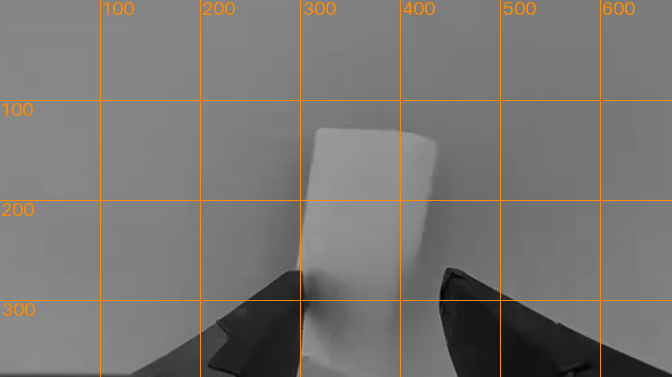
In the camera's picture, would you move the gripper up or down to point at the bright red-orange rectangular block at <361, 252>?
up
